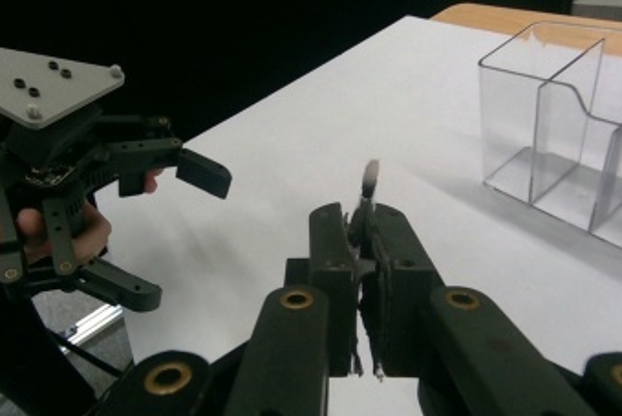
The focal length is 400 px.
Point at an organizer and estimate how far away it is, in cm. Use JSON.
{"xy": [577, 125], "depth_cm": 21.2}
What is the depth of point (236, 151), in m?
0.46
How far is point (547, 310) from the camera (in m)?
0.23
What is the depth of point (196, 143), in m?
0.50
